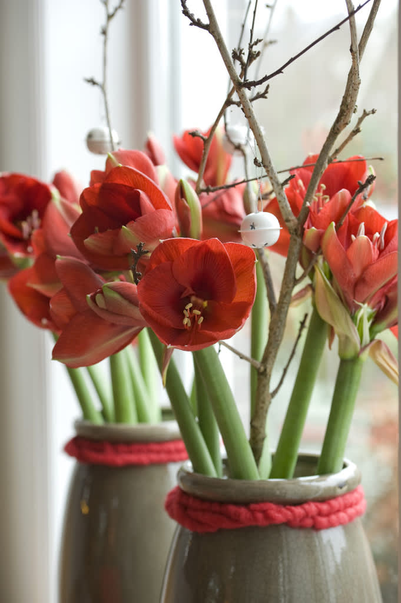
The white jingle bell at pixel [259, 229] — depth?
1.099 metres

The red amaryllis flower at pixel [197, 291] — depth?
1.093 metres

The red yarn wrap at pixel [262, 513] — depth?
1.156 metres

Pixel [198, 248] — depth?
1.053 metres

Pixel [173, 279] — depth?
1.071 metres

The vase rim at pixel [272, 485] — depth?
1.163 metres

